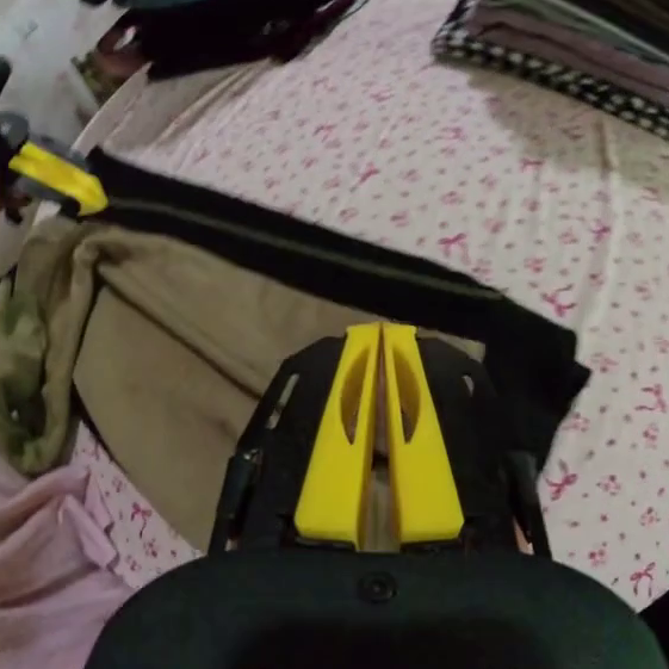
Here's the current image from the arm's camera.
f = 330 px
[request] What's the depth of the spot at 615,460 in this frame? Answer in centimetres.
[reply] Depth: 20.9 centimetres.
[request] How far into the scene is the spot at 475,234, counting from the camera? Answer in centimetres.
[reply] Around 30.3 centimetres.
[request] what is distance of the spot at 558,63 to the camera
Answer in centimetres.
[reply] I'd estimate 31.0 centimetres.
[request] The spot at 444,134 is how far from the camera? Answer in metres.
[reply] That's 0.353 metres.
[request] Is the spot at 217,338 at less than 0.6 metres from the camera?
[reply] yes
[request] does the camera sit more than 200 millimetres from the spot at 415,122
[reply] yes
